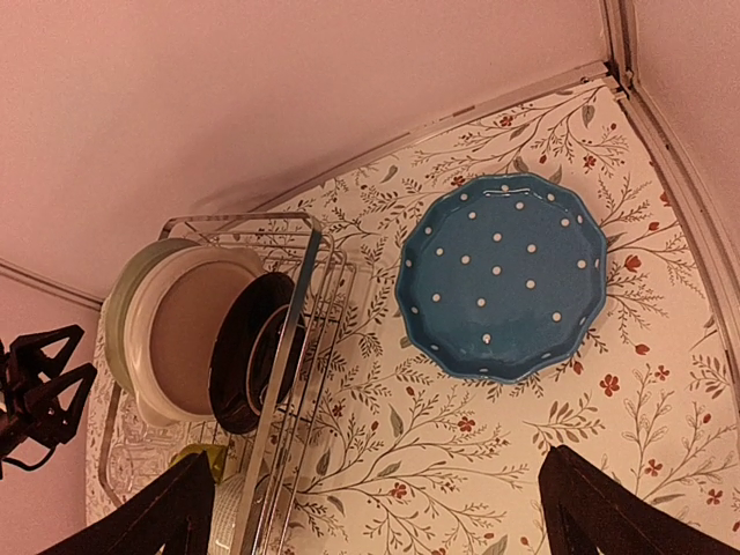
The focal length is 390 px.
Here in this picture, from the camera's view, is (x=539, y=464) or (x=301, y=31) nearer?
(x=539, y=464)

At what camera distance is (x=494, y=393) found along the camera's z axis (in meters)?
0.32

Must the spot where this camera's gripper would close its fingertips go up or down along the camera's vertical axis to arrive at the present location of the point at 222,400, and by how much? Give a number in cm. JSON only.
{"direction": "down", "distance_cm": 5.0}

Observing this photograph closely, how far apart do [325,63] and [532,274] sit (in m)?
0.30

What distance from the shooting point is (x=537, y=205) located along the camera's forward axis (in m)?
0.34

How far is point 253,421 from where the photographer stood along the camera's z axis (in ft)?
1.07

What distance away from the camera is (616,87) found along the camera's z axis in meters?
0.35

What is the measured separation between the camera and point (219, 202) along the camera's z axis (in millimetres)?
588

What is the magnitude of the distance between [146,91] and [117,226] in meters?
0.32

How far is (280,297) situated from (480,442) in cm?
21.5

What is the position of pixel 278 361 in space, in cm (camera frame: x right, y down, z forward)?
(-7.6, 7.0, 31.1)

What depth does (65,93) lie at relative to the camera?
342 mm

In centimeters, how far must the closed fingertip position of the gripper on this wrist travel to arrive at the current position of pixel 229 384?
23.5

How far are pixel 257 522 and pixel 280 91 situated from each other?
0.45m

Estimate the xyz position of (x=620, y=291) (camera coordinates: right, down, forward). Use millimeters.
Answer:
(209, 14, 287)

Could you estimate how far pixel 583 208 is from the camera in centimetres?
30.4

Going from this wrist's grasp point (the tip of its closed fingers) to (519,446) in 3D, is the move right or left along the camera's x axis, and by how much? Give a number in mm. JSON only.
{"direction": "right", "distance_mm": 121}

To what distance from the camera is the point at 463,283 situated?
358 millimetres

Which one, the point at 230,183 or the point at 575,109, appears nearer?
the point at 575,109

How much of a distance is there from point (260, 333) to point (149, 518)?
0.25 m

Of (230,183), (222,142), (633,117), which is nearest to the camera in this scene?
(633,117)

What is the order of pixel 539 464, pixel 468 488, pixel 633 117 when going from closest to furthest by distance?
pixel 539 464, pixel 468 488, pixel 633 117

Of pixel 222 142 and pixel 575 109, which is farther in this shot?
pixel 222 142

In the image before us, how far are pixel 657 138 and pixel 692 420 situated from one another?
0.977 ft

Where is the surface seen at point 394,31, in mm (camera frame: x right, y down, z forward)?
(24, -251, 354)

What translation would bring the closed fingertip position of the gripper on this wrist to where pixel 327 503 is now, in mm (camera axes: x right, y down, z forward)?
(-46, 183, 266)

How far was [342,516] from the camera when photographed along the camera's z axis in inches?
13.61
